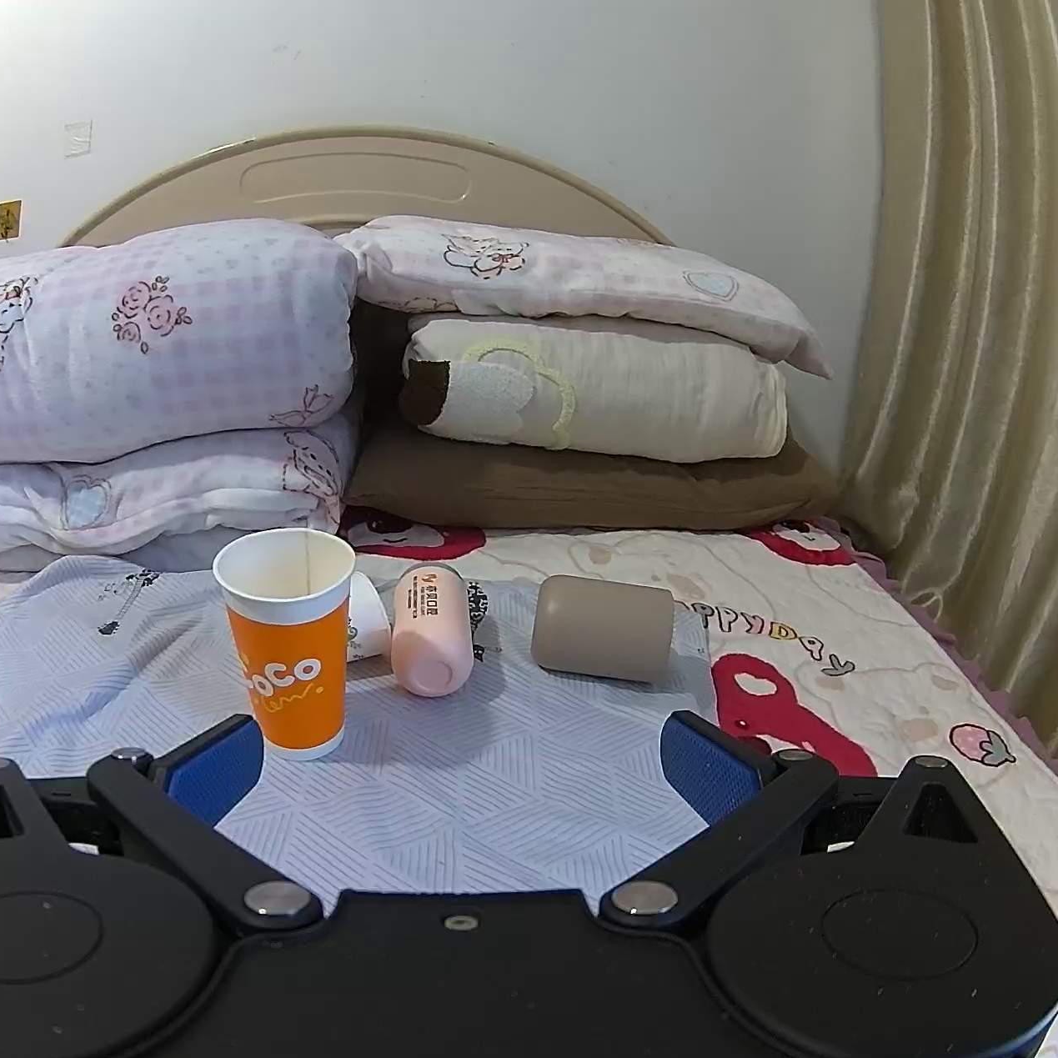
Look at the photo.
Q: To look directly at the cup, should a person sharing the camera's viewpoint turn right or left?
A: Left.
Q: Would turning the camera right reduce the error in centring the cup?
A: No.
